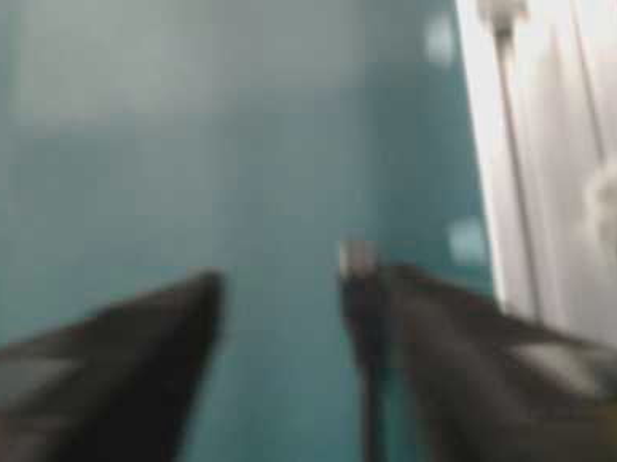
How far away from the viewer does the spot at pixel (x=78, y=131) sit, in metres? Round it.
0.44 meters from the camera.
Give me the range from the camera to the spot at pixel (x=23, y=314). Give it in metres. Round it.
0.41 meters.
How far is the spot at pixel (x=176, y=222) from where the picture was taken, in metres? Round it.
Close to 0.41 meters.
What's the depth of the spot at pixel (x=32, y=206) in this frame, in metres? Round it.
Approximately 0.43 meters.
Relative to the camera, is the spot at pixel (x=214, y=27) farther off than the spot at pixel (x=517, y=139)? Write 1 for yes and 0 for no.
1
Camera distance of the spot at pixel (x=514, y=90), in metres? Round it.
Depth: 0.39 meters.
